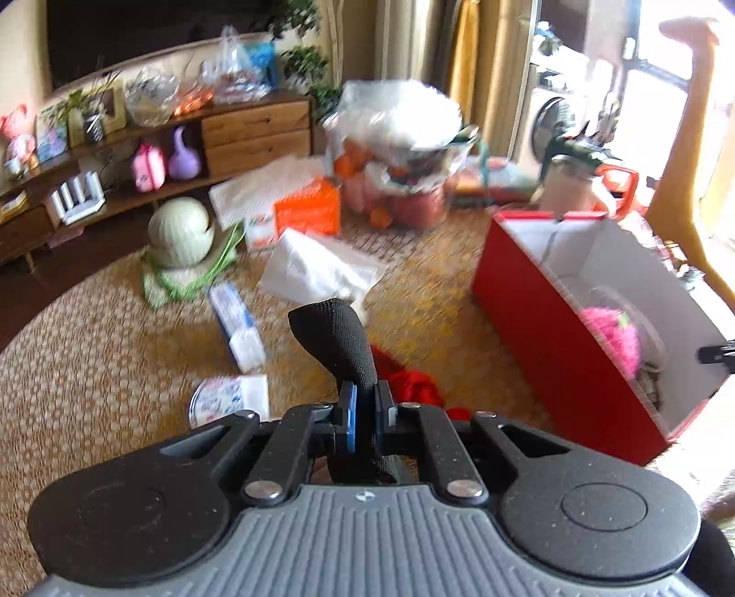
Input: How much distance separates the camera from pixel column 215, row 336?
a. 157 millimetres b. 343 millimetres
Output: b
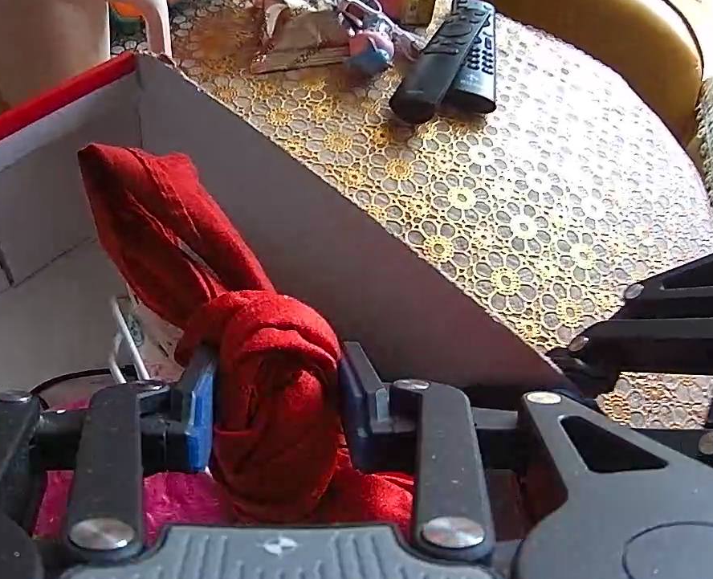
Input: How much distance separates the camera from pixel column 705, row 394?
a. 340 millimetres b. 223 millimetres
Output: a
